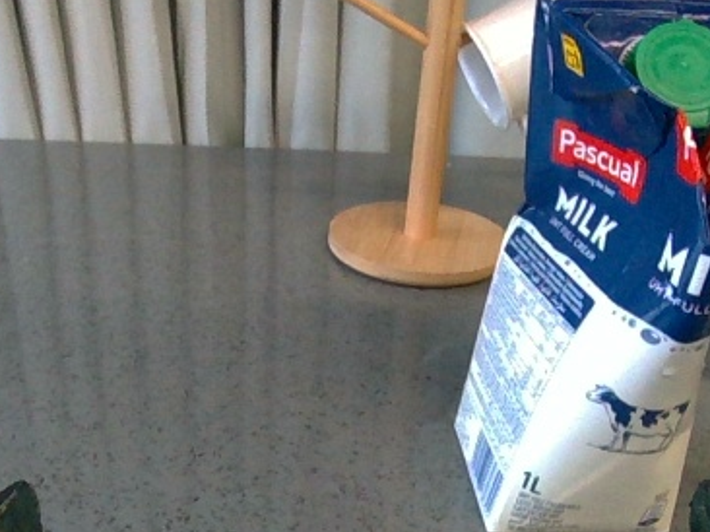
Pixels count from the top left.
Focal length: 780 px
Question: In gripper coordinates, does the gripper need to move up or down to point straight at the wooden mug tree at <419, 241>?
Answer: down

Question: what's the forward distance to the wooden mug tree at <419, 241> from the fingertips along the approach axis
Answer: 40.0 cm

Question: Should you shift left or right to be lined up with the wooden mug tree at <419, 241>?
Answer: right

